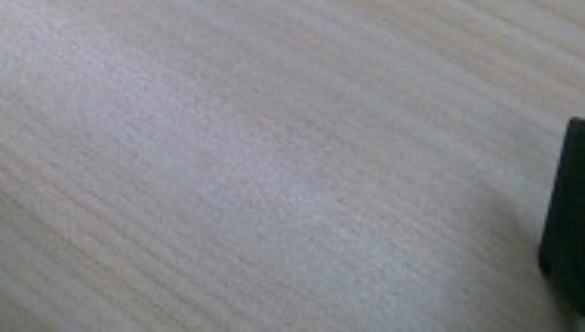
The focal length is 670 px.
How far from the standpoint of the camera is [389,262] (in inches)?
4.10

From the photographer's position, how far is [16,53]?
0.11 meters

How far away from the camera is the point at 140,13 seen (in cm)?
11.2

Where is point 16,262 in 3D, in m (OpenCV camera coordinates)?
(-0.040, 0.014, 0.094)

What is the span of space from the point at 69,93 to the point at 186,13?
0.03 metres

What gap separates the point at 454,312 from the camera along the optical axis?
103 millimetres

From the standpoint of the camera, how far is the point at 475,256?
10.7 centimetres

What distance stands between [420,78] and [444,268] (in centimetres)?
3.2

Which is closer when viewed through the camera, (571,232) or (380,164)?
(571,232)

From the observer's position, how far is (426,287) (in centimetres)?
10.4

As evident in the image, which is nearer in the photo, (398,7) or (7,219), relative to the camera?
(7,219)

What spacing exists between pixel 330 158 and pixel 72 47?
0.05m

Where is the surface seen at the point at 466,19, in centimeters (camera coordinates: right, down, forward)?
(3.0, -2.6, 12.2)

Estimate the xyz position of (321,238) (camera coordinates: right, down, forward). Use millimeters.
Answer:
(4, 10, 104)

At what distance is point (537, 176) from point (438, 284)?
0.081 feet

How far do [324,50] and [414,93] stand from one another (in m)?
0.02

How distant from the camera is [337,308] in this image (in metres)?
0.10

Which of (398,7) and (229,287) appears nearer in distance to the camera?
(229,287)

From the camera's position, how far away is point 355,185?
0.11m

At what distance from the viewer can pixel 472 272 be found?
0.347 ft

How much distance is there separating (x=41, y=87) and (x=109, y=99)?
0.01 metres
